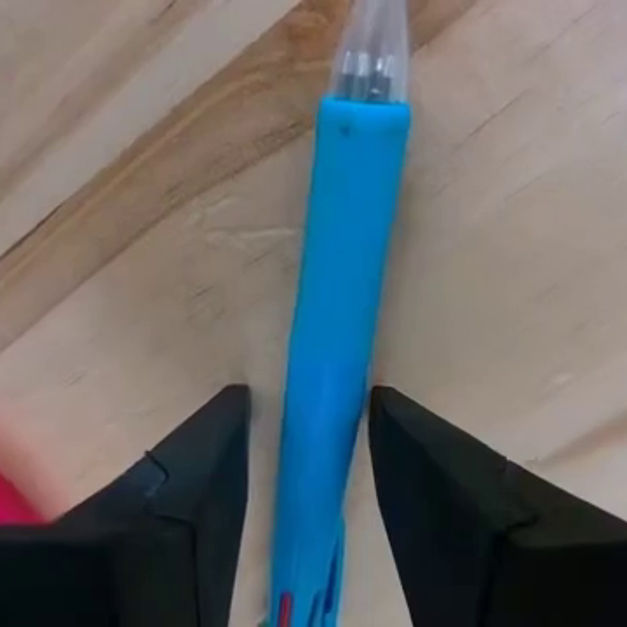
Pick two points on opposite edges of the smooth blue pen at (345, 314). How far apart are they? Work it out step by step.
Physical span ≈ 1.3 cm
Edges: (294, 308), (377, 318)
Apparent span = √((377 − 294)² + (318 − 308)²) = 84 px
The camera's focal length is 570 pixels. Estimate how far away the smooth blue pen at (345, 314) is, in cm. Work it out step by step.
Depth = focal length × physical span / apparent span = 570 × 1.3 / 84 = 8.8 cm
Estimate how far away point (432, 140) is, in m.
0.084
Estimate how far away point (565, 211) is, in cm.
9.2
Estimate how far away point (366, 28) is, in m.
0.076
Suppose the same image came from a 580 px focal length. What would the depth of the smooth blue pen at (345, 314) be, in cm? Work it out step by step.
Depth = focal length × physical span / apparent span = 580 × 1.3 / 84 = 9.0 cm
